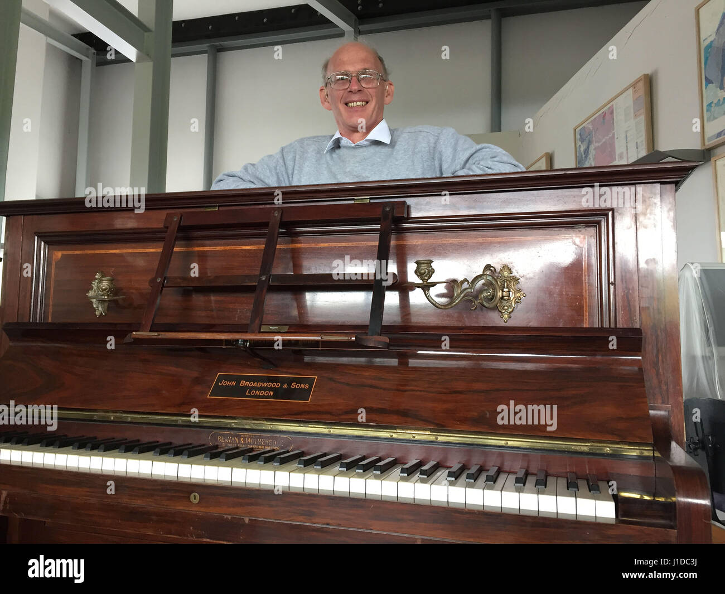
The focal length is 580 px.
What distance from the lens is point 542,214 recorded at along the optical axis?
1598 mm

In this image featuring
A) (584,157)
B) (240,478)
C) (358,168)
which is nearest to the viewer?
(240,478)

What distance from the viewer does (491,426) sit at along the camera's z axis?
1412 mm

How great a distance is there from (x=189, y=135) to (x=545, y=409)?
7371 mm

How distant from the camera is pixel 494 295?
1.57 meters

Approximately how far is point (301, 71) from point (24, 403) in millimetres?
6373

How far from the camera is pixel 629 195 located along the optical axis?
1.54 metres

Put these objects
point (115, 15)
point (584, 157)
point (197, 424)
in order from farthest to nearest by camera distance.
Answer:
point (584, 157) > point (115, 15) > point (197, 424)

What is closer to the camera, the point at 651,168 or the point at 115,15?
the point at 651,168

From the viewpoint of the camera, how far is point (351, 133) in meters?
2.52

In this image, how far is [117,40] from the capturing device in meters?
3.89

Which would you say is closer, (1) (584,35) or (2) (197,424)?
(2) (197,424)

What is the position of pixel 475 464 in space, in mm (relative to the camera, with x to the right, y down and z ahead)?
(268, 397, 1386)

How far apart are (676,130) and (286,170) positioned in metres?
2.39

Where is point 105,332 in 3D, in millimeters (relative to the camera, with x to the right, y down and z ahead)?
(-795, 110, 1807)

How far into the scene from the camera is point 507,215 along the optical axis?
163 cm

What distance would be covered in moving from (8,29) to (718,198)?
12.1 feet

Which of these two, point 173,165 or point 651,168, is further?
point 173,165

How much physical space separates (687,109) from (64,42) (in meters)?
7.59

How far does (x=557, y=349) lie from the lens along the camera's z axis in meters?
1.47

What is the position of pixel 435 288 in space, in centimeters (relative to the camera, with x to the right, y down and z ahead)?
(21, -2, 167)

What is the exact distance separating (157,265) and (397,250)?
78 centimetres

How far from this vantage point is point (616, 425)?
134 centimetres
